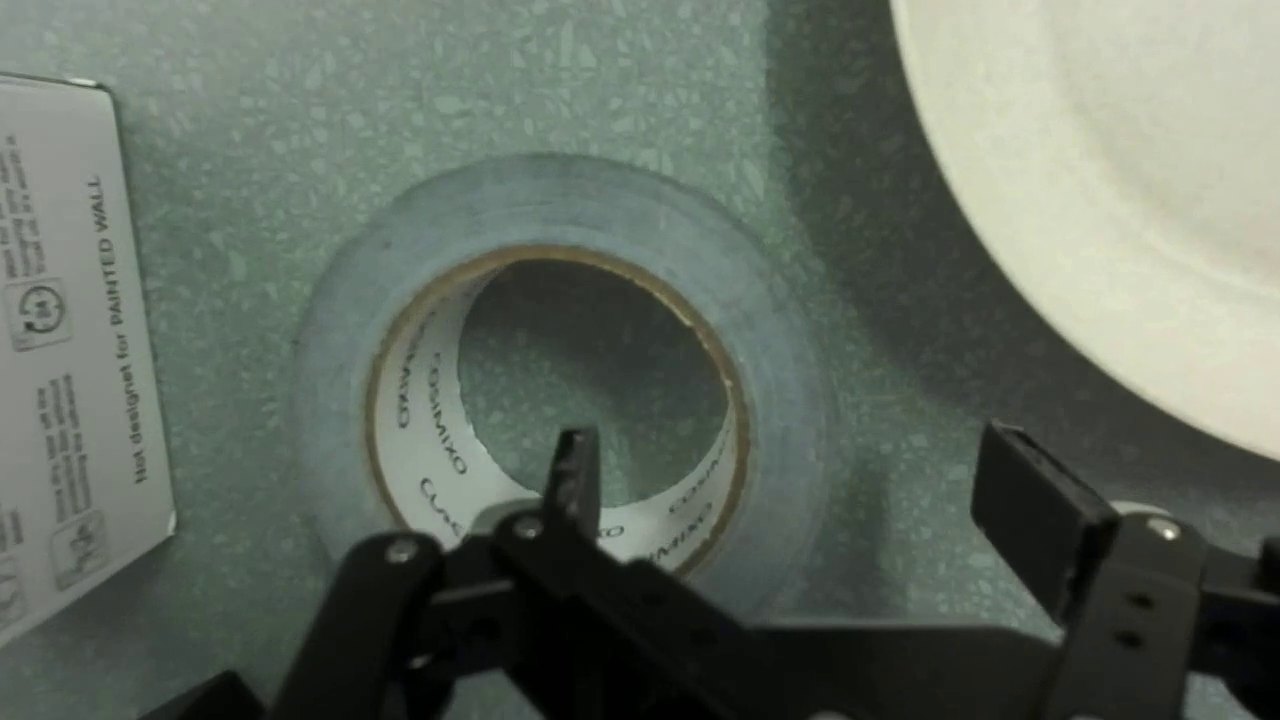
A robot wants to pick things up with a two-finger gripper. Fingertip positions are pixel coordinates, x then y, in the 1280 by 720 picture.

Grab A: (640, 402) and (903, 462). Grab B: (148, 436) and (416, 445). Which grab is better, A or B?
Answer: A

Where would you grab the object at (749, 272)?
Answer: [[364, 202], [521, 325]]

